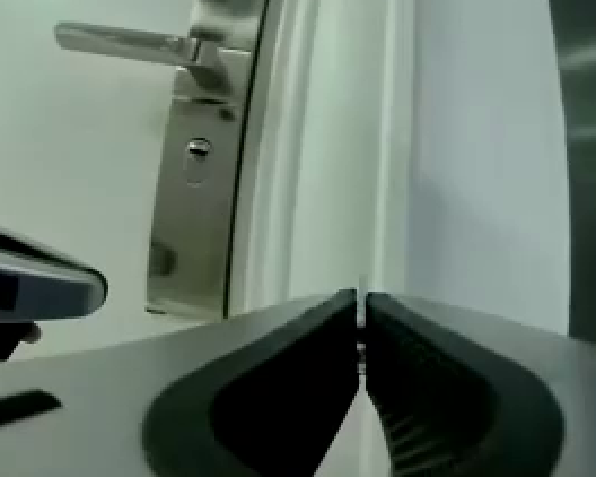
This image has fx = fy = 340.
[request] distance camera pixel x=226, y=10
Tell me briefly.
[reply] Seen from the camera, pixel x=226, y=10 lies at a depth of 27 centimetres.
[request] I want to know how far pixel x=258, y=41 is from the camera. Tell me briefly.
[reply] From where the picture was taken, pixel x=258, y=41 is about 27 centimetres away.
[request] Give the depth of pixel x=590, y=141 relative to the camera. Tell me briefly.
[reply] Pixel x=590, y=141 lies at roughly 24 centimetres from the camera.
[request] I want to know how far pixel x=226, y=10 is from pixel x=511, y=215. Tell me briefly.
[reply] Taking depth into account, pixel x=226, y=10 and pixel x=511, y=215 are 32 centimetres apart.
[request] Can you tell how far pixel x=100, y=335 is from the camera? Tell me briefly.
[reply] From the lens, pixel x=100, y=335 is about 30 centimetres away.
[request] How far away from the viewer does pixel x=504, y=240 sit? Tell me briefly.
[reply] Pixel x=504, y=240 lies at roughly 27 centimetres from the camera.
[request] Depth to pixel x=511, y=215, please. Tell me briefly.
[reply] Looking through the camera, pixel x=511, y=215 is about 27 centimetres away.
